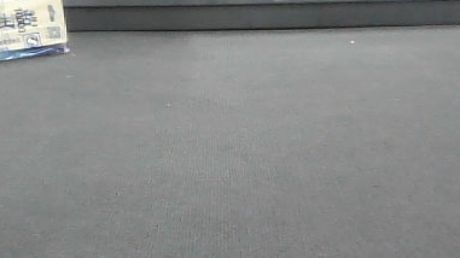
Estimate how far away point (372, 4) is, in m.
0.979
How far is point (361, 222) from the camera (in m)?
0.392
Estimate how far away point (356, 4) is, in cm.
98.1
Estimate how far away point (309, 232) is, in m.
0.380
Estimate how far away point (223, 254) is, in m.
0.359
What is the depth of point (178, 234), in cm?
38.3
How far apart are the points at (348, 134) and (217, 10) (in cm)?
52.5
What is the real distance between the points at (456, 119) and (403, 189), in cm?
18.3
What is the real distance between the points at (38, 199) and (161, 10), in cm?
64.7
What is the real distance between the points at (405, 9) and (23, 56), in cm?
61.0
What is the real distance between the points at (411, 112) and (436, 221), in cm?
23.2
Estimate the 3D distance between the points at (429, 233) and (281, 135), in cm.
20.2
